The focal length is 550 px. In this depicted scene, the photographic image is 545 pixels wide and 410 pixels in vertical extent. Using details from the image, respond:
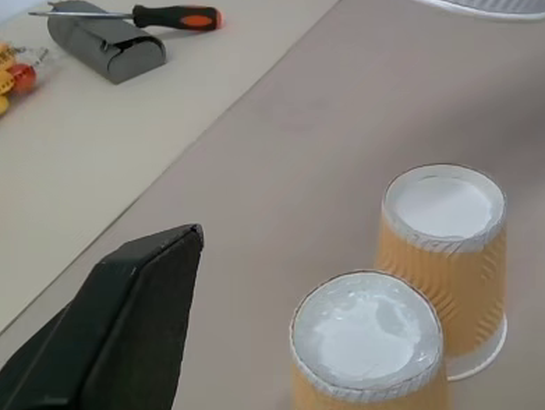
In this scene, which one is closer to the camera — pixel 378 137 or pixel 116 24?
pixel 378 137

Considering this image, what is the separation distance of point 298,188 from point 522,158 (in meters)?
0.156

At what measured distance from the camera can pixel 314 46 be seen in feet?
1.812

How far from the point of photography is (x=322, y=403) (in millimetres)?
174

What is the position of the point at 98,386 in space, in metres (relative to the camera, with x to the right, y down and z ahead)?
(-0.020, 0.021, 0.064)

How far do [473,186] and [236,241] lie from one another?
0.164 metres

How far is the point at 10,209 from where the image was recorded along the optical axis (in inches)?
16.17

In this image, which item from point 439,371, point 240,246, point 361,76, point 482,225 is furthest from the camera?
point 361,76

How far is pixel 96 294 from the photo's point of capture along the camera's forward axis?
7.3cm

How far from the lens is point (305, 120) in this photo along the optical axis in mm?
447

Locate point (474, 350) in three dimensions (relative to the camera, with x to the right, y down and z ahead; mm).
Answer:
(93, 67, 243)

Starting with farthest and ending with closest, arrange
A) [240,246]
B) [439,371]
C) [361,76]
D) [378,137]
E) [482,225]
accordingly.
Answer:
[361,76], [378,137], [240,246], [482,225], [439,371]

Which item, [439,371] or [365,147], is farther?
[365,147]

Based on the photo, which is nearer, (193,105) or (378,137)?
(378,137)

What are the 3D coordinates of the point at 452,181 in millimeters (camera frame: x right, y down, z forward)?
(80, -10, 236)

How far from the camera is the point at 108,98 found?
1.722 ft

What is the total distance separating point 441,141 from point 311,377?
0.268m

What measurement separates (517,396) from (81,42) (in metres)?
0.510

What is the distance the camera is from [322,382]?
169 millimetres

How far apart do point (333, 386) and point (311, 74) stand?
1.254 feet

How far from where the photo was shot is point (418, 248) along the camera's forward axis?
0.704 feet

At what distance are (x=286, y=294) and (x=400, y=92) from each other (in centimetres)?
23.1

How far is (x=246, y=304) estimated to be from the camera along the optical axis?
308 millimetres
